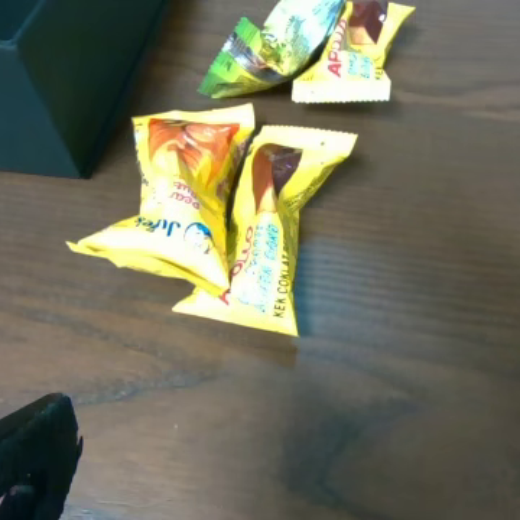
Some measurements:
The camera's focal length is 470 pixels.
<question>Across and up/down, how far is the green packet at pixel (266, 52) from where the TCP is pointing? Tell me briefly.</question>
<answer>Roughly 1.8cm to the left and 6.7cm up.</answer>
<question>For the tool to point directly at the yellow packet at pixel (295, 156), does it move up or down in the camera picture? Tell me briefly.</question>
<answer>Up, in the camera frame.</answer>
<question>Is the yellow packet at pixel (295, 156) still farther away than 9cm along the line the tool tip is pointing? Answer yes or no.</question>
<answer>yes</answer>
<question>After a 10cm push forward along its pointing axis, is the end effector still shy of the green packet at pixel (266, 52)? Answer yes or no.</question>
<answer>yes</answer>
